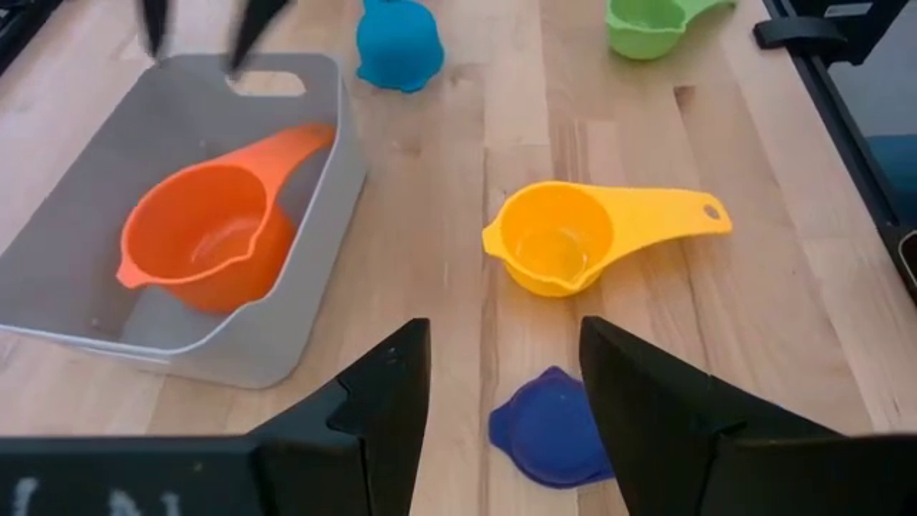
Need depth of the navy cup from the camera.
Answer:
210 mm.
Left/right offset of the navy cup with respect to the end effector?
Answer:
Right by 30 mm.
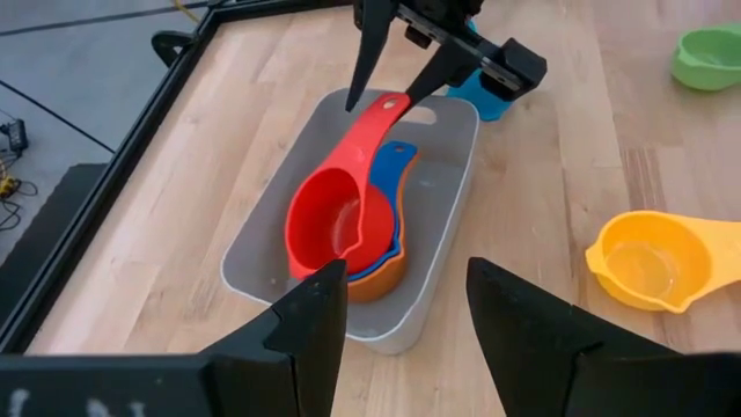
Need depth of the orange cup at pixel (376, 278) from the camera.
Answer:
261 mm.
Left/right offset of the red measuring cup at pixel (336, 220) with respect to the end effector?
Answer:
Left by 39 mm.
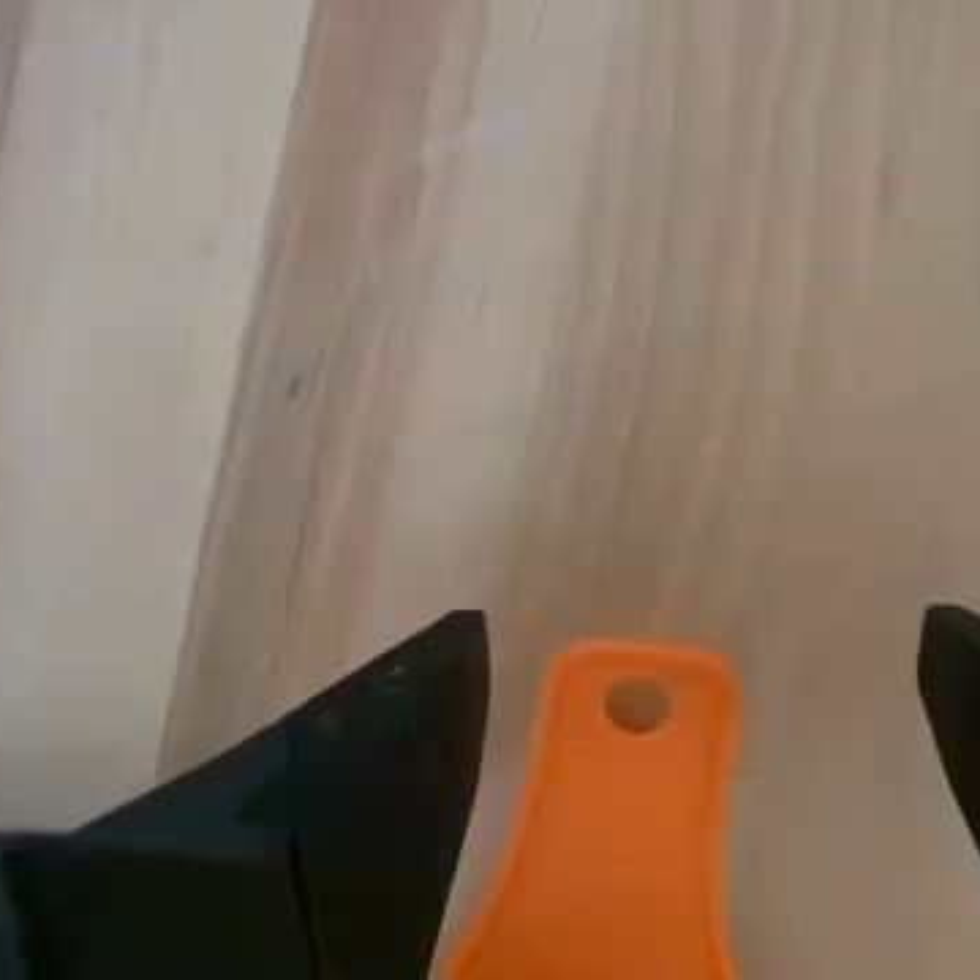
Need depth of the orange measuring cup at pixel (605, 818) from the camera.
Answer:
131 mm.
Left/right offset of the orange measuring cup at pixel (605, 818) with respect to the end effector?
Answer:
Left by 12 mm.
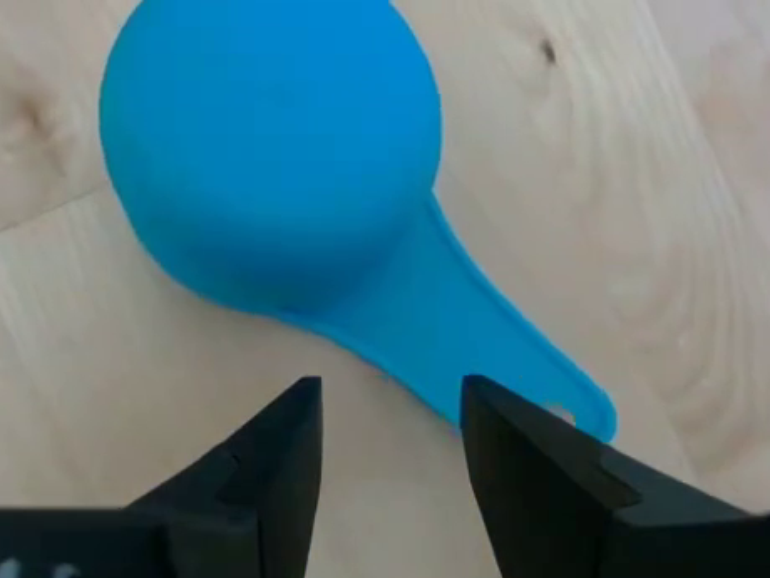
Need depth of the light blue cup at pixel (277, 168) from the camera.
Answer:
89 mm.
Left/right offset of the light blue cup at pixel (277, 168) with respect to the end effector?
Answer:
Left by 20 mm.
